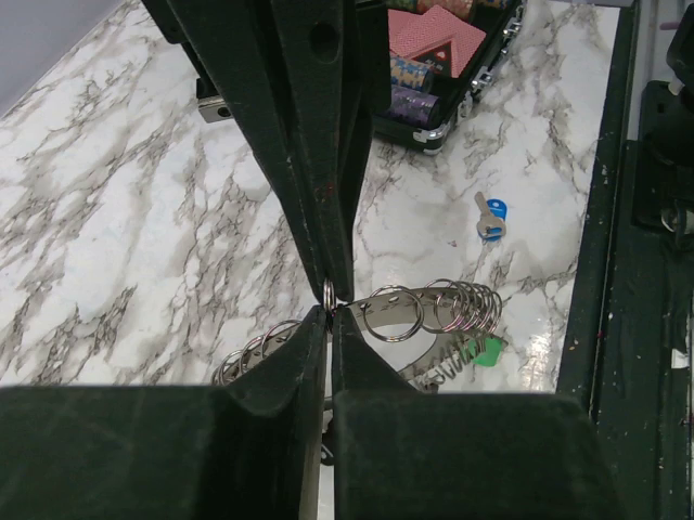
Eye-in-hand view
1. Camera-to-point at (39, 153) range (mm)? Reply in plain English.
The point at (39, 153) is at a depth of 505 millimeters.
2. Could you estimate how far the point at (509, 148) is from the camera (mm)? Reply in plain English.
The z-distance from the camera to the point at (509, 148) is 443 millimeters.
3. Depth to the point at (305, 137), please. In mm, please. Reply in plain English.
In this image, the depth of the point at (305, 137) is roughly 121 millimeters.
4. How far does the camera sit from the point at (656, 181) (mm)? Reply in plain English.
The camera sees the point at (656, 181) at a depth of 399 millimeters.
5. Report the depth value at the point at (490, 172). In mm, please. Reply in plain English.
The camera is separated from the point at (490, 172) by 429 millimeters.
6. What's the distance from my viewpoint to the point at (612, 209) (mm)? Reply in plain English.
In this image, the depth of the point at (612, 209) is roughly 400 millimeters.
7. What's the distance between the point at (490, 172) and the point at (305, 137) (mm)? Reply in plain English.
In the real scene, the point at (490, 172) and the point at (305, 137) are separated by 350 millimeters, point to point.
